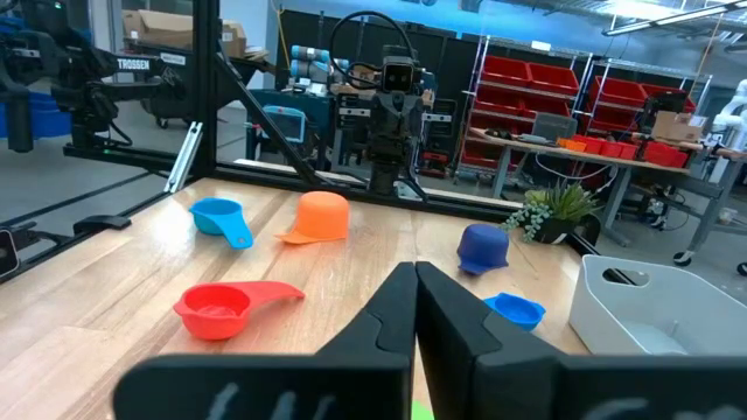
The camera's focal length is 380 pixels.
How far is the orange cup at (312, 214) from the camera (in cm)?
57.4
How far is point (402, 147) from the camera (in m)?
0.705
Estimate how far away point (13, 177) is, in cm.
259.1
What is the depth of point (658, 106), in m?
3.481
